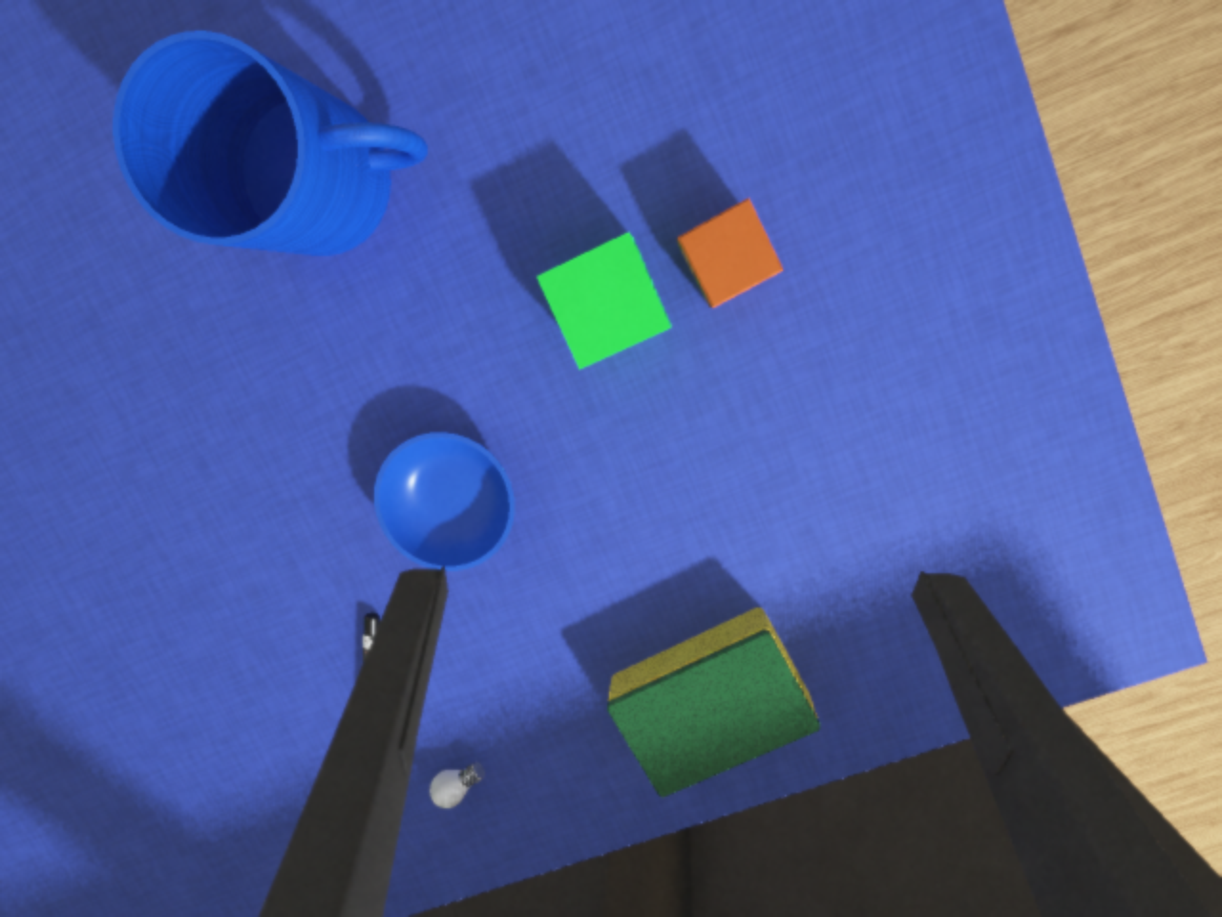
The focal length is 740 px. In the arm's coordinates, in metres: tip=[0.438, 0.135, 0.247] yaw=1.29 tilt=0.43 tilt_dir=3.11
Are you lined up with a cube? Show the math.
Cube: pixel (604, 300)
Spot straight below the gripper: (675, 382)
Error right in the picture ≈ -0.038 m
Error up in the picture ≈ 0.044 m
Picture right, in the arm's axes = (cos(yaw), sin(yaw)) = (cos(1.29), sin(1.29)) = (0.277, 0.961)
Picture up, in the arm's axes = (-sin(yaw), cos(yaw)) = (-0.961, 0.277)
Move = error right × picture right + error up × picture up = -0.038 × (0.277, 0.961) + 0.044 × (-0.961, 0.277) = (-0.053, -0.024) m
Target = tip + move = (0.438, 0.135) + (-0.053, -0.024) = (0.385, 0.111) m
Distance to move = √((-0.053)² + (-0.024)²) = 0.058 m
Lined up (within 0.02 m)? 0.058 ≥ 0.02, so no
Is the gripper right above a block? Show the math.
Block: pixel (730, 253)
Spot straight below the gripper: (675, 382)
Error right in the picture ≈ 0.024 m
Error up in the picture ≈ 0.069 m
Picture right, in the arm's axes = (cos(yaw), sin(yaw)) = (cos(1.29), sin(1.29)) = (0.277, 0.961)
Picture up, in the arm's axes = (-sin(yaw), cos(yaw)) = (-0.961, 0.277)
Move = error right × picture right + error up × picture up = 0.024 × (0.277, 0.961) + 0.069 × (-0.961, 0.277) = (-0.060, 0.042) m
Target = tip + move = (0.438, 0.135) + (-0.060, 0.042) = (0.378, 0.177) m
Distance to move = √((-0.060)² + 0.042²) = 0.073 m
Lined up (within 0.02 m)? 0.073 ≥ 0.02, so no
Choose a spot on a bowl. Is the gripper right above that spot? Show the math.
Bowl: pixel (443, 501)
Spot straight below the gripper: (675, 382)
Error right in the picture ≈ -0.135 m
Error up in the picture ≈ -0.075 m
Picture right, in the arm's axes = (cos(yaw), sin(yaw)) = (cos(1.29), sin(1.29)) = (0.277, 0.961)
Picture up, in the arm's axes = (-sin(yaw), cos(yaw)) = (-0.961, 0.277)
Move = error right × picture right + error up × picture up = -0.135 × (0.277, 0.961) + (-0.075) × (-0.961, 0.277) = (0.035, -0.151) m
Target = tip + move = (0.438, 0.135) + (0.035, -0.151) = (0.473, -0.016) m
Distance to move = √(0.035² + (-0.151)²) = 0.155 m
Lined up (within 0.02 m)? 0.155 ≥ 0.02, so no
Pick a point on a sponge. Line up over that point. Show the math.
Sponge: pixel (711, 703)
Spot straight below the gripper: (675, 382)
Error right in the picture ≈ 0.028 m
Error up in the picture ≈ -0.178 m
Picture right, in the arm's axes = (cos(yaw), sin(yaw)) = (cos(1.29), sin(1.29)) = (0.277, 0.961)
Picture up, in the arm's axes = (-sin(yaw), cos(yaw)) = (-0.961, 0.277)
Move = error right × picture right + error up × picture up = 0.028 × (0.277, 0.961) + (-0.178) × (-0.961, 0.277) = (0.179, -0.022) m
Target = tip + move = (0.438, 0.135) + (0.179, -0.022) = (0.617, 0.113) m
Distance to move = √(0.179² + (-0.022)²) = 0.180 m
Lined up before moving (within 0.02 m)? 0.180 ≥ 0.02, so no
